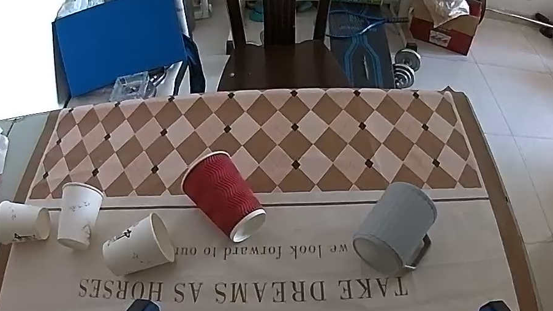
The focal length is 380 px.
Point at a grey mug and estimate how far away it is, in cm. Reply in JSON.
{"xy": [395, 228], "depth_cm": 48.0}
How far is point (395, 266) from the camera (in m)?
0.490
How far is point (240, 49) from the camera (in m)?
1.333
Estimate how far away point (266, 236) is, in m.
0.552
